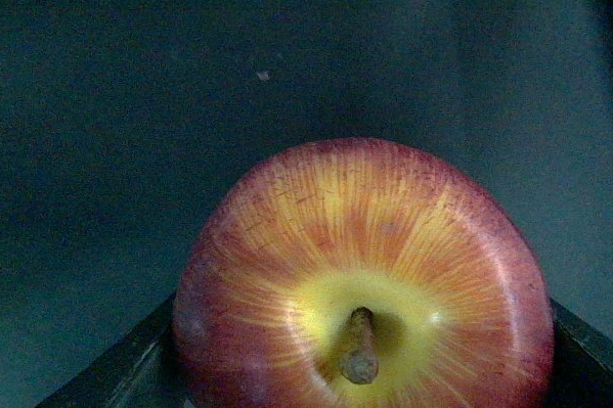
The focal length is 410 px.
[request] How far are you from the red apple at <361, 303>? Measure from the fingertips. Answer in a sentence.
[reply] From the fingertips, the distance to the red apple at <361, 303> comes to 3 cm.
